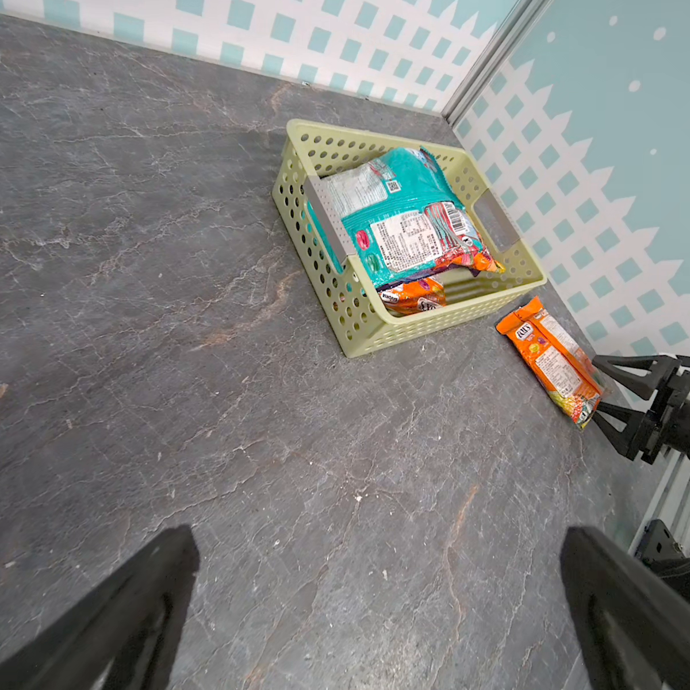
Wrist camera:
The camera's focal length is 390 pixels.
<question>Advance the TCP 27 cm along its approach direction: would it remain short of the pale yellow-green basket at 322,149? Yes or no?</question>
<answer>Yes.</answer>
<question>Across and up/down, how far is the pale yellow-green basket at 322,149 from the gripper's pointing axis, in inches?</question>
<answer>The gripper should go 2.0 in to the left and 2.7 in up.</answer>
